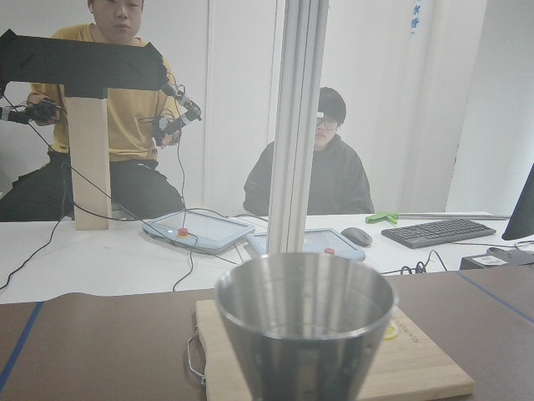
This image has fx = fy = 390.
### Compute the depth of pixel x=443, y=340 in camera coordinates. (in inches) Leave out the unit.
23.3

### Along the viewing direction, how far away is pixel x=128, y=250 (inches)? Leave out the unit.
42.0

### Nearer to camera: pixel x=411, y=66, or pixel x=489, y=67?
pixel x=489, y=67

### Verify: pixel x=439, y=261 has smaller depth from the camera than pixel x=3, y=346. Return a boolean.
false

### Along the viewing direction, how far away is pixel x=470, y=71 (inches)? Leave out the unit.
86.1

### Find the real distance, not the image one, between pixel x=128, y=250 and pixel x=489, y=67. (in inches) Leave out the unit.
86.1

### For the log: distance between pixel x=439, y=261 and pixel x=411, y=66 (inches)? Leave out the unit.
70.4

